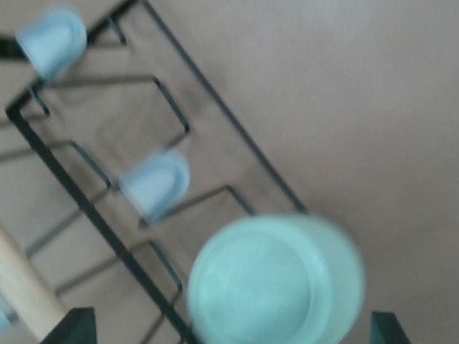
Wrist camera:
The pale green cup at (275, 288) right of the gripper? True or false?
true
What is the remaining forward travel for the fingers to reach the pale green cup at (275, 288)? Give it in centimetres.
Roughly 5.1cm ahead of the tips.
